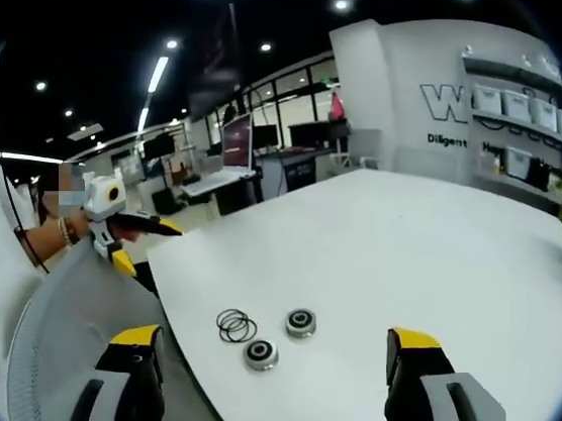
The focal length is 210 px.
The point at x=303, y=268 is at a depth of 39.6 cm.
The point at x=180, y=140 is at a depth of 497.6 cm.
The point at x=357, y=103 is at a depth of 220.8 cm.
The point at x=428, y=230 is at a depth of 45.3 cm.
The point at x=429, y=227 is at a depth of 46.5 cm.
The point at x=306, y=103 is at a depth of 350.3 cm.
